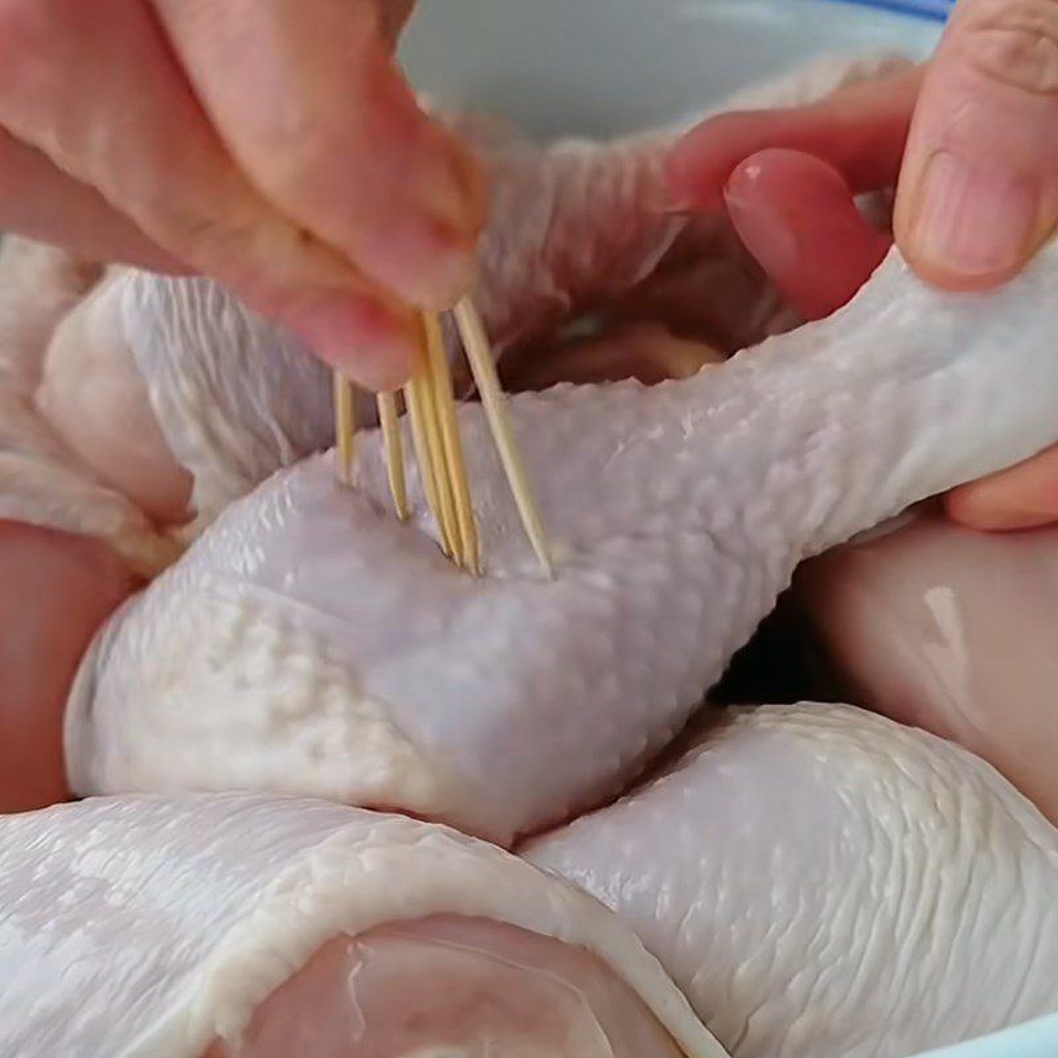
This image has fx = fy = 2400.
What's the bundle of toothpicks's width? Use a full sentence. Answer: From the image, the width of the bundle of toothpicks is estimated at 2.2 cm.
